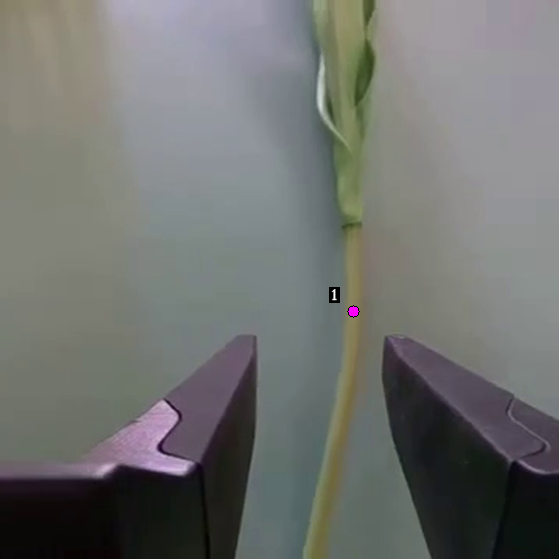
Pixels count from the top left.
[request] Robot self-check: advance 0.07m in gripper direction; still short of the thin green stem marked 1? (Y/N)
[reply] N
